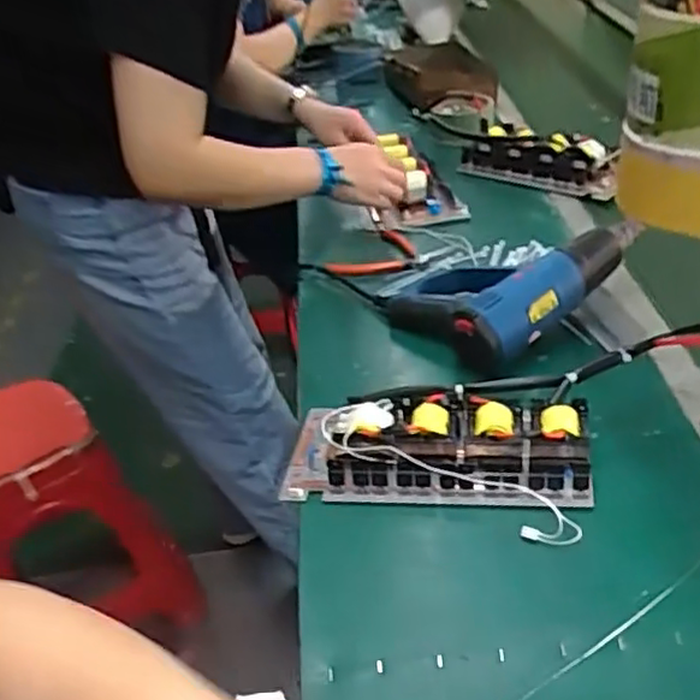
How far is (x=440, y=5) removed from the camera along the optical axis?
1675 mm

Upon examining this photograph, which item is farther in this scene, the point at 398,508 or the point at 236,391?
the point at 236,391

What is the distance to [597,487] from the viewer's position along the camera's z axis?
641 millimetres

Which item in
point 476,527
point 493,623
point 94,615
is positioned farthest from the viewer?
point 476,527

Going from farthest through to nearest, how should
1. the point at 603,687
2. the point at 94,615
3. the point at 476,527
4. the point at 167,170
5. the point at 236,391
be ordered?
the point at 236,391 > the point at 167,170 > the point at 476,527 > the point at 603,687 > the point at 94,615

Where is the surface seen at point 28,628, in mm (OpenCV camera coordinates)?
(-142, 126, 328)

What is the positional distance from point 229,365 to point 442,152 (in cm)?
50.9

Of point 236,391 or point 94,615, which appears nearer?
point 94,615

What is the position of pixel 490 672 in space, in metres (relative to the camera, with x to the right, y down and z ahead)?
(0.101, 0.237, 0.492)

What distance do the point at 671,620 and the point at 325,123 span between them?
848 millimetres

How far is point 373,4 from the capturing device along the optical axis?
2.165 metres

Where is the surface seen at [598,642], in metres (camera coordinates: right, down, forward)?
(0.183, 0.216, 0.491)

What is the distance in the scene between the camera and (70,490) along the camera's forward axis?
4.111ft

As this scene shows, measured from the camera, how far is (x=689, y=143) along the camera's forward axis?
0.470 m

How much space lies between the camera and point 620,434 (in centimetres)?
69.1

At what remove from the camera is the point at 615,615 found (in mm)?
507

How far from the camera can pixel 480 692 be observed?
1.573ft

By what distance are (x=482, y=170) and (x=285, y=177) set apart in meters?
0.418

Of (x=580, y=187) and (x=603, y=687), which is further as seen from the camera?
(x=580, y=187)

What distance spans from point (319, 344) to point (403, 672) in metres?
0.484

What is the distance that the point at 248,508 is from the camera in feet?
4.061

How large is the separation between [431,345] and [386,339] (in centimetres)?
5.6

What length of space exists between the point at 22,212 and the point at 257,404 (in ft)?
1.260
